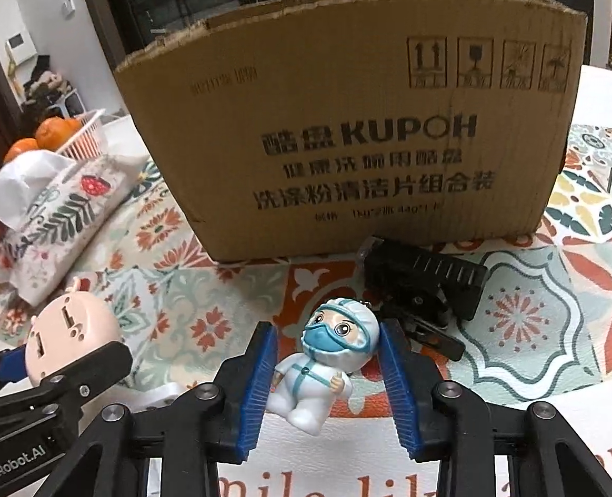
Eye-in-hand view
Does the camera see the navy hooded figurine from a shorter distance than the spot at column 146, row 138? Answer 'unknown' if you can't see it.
unknown
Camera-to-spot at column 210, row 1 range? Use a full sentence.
The spot at column 210, row 1 appears at a camera distance of 114.3 cm.
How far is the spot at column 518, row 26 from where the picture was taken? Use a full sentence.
Looking through the camera, the spot at column 518, row 26 is about 8.7 cm away.
